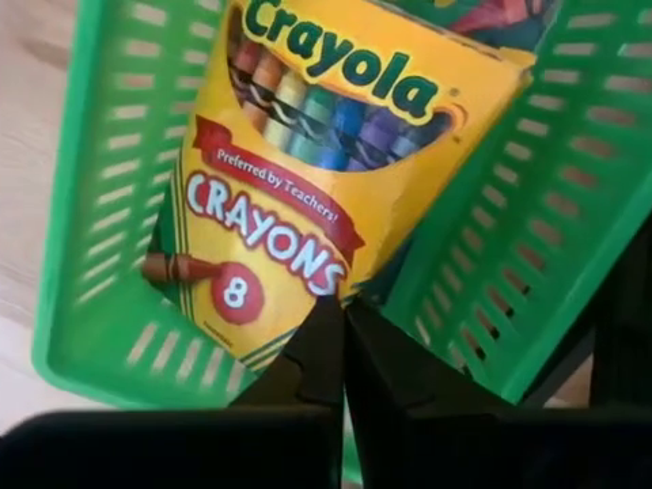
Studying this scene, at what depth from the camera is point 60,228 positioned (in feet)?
0.295

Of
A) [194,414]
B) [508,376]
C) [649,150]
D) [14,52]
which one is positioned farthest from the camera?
[14,52]

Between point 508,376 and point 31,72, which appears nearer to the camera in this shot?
point 508,376

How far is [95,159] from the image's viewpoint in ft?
0.298

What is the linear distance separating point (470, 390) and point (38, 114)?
15.4 centimetres

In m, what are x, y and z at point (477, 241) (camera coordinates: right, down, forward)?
(0.044, -0.001, 0.131)

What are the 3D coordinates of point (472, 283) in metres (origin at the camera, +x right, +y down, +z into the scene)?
(0.042, 0.011, 0.128)

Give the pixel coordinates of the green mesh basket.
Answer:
(116, 177)

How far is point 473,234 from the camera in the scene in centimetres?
13.3

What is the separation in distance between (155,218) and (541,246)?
0.337 ft

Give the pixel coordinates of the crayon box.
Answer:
(279, 319)

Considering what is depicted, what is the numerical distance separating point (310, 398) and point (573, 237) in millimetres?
72

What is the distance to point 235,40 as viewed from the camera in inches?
4.13

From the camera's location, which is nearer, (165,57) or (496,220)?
(165,57)

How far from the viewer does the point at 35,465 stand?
0.112 feet

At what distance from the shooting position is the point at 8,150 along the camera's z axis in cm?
14.6

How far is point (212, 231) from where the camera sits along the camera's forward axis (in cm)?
11.8

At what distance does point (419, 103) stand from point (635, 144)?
4.3 centimetres

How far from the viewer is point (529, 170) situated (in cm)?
11.7
